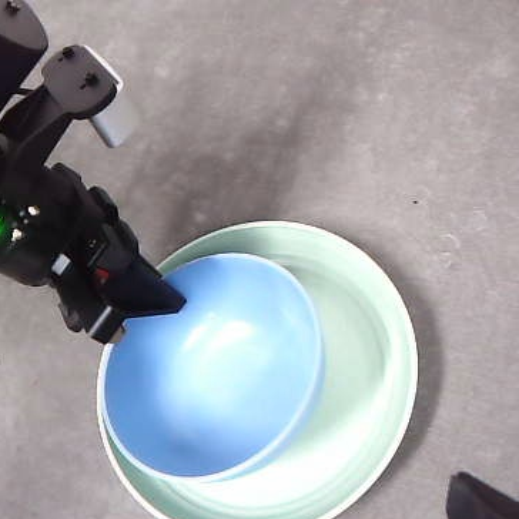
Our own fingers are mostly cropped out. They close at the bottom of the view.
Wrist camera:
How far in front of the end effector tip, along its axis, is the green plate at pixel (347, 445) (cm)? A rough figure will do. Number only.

22

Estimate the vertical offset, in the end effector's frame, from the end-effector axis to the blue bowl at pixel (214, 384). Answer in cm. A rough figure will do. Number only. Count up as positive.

-10

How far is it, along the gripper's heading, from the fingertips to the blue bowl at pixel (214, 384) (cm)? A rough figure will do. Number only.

26

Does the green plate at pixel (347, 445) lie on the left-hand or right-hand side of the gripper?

right

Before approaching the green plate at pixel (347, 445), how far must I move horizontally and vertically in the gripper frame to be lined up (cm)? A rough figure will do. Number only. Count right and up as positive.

[8, -12]

